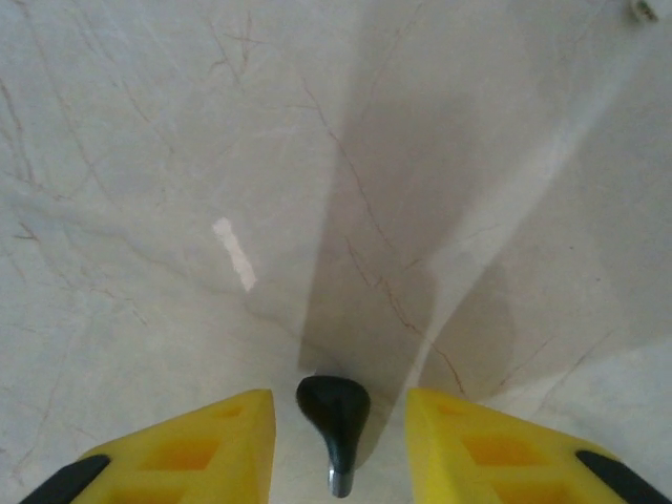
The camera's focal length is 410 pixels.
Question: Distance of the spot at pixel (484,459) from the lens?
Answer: 7.1 cm

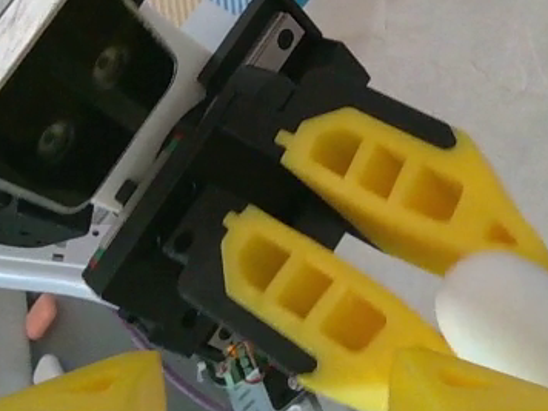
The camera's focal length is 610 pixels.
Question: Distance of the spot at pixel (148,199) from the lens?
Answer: 15.2 cm

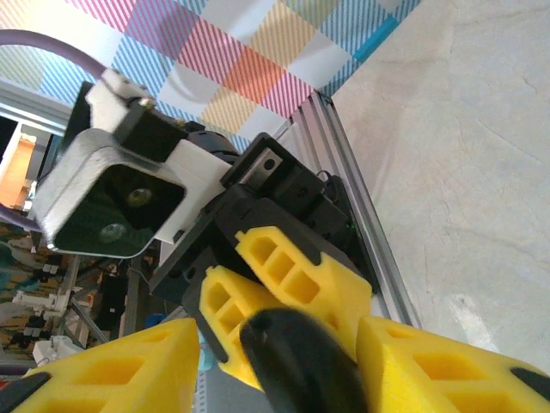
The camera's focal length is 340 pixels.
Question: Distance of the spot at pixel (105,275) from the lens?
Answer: 334.6 cm

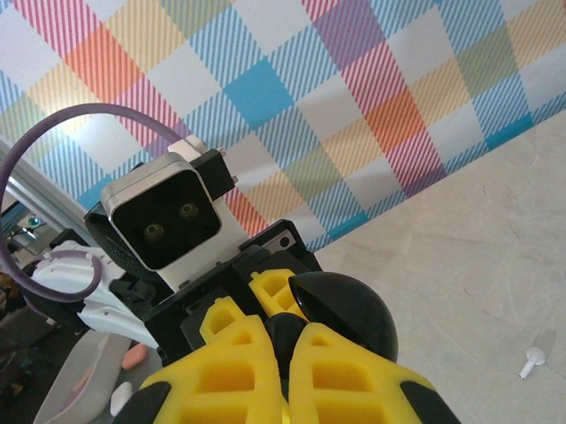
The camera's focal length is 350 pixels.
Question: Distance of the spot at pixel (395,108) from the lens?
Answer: 60.8 cm

